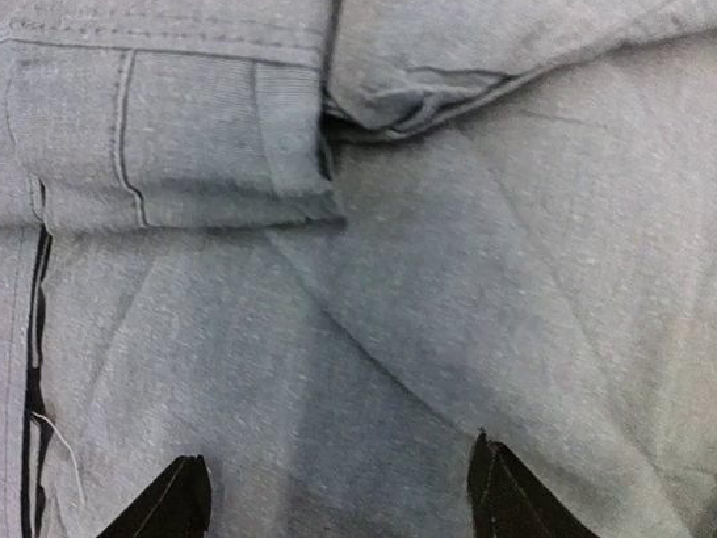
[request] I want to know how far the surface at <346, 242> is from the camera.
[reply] Maybe 0.100 meters.
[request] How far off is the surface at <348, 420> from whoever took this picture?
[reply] It's about 0.097 meters away.
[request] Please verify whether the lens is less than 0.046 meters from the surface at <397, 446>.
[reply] No.
